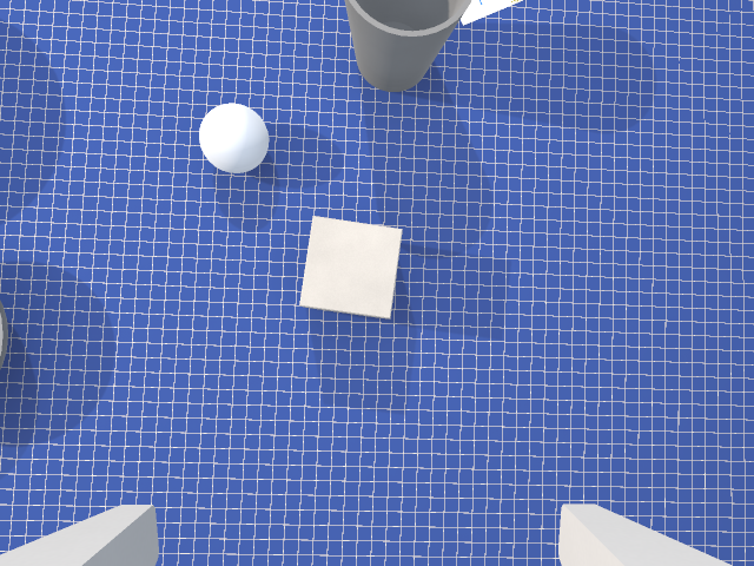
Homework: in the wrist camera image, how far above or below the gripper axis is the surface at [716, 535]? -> Approximately 0.17 meters down.
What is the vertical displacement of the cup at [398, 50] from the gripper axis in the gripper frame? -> Move 0.14 meters up.
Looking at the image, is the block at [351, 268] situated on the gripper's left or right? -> Left, as far as I can tell.
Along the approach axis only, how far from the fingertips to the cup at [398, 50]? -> Roughly 0.22 meters.
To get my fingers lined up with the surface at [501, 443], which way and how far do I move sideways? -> That's 0.09 meters right.
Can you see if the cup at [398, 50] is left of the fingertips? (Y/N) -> N.
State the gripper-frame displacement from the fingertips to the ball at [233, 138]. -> Approximately 0.08 meters left, 0.09 meters up and 0.24 meters forward.
